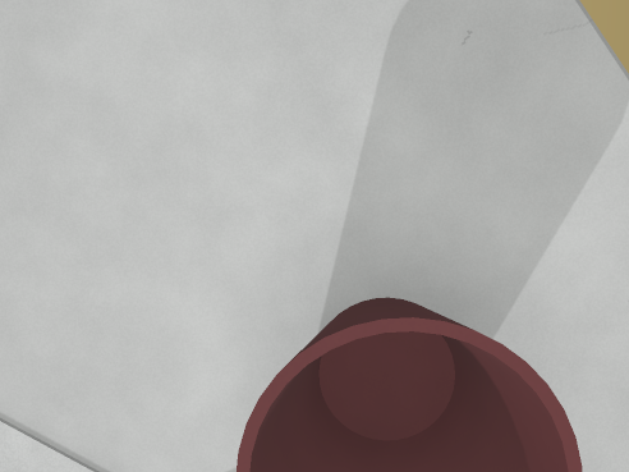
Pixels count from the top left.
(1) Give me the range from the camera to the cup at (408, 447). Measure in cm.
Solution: 22.4 cm
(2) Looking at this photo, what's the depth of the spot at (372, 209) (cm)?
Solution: 22.8 cm
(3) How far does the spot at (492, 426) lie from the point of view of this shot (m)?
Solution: 0.189 m
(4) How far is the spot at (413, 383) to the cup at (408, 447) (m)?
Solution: 0.021 m
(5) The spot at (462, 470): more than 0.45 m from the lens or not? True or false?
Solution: false
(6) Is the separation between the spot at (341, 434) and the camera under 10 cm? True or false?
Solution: false
